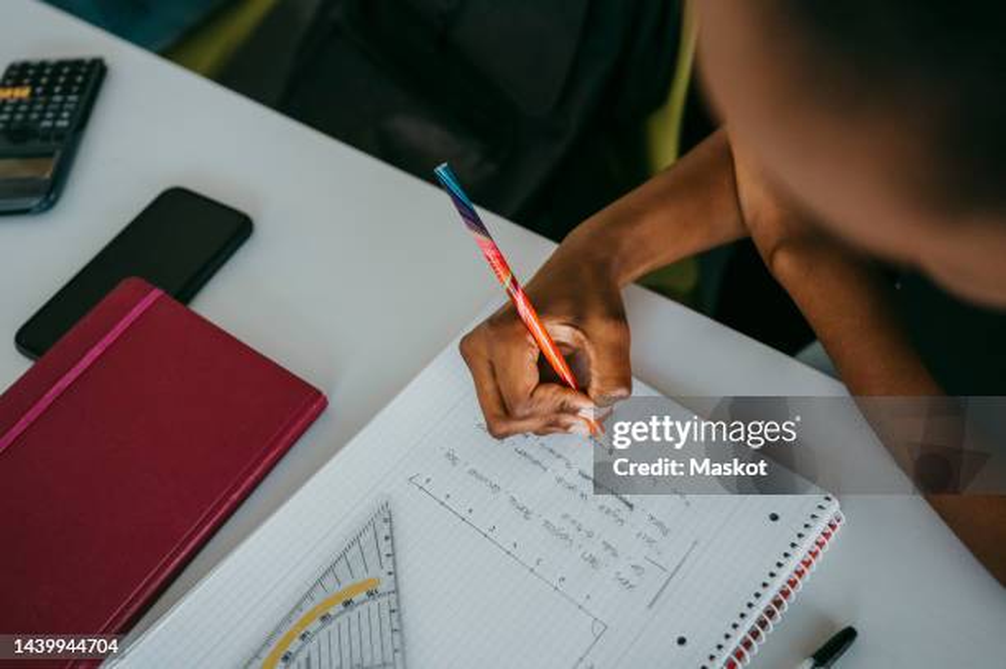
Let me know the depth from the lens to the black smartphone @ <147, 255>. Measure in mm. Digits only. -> 699
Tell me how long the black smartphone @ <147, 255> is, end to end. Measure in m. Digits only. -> 0.140
